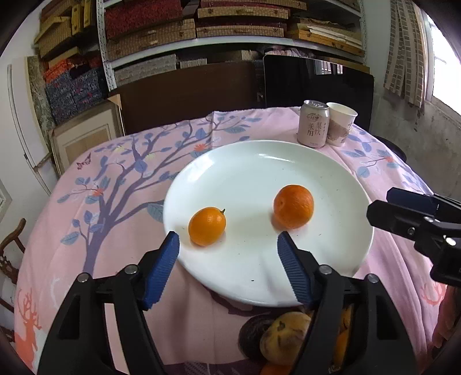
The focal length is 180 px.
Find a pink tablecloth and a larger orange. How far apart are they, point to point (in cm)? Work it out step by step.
Pink tablecloth: pixel (121, 202), depth ≈ 25.0 cm
Larger orange: pixel (293, 206), depth ≈ 17.0 cm
Gap across the image ≈ 23.9 cm
Depth gap = 25.0 - 17.0 = 8.0 cm
Total distance = √(gap across the image² + depth gap²) = √(23.9² + 8.0²) = 25.2 cm
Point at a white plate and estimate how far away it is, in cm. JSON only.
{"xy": [340, 259], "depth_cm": 14.6}
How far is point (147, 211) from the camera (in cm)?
23.1
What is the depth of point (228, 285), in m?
0.132
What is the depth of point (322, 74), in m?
0.823
